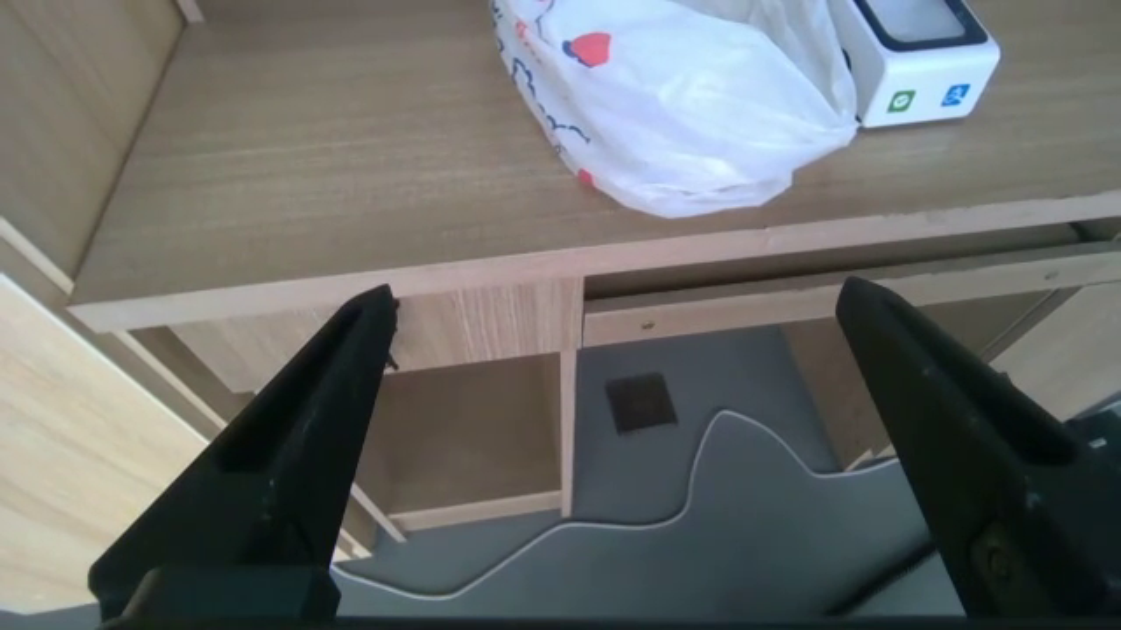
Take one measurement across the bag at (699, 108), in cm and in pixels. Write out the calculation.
Real size ≈ 22.2 cm
Edge pixels: (531, 108), (855, 108)
Size in the image = 855 − 531 = 324 px
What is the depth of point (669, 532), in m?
0.95
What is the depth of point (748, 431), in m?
1.06
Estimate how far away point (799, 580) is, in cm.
91.1
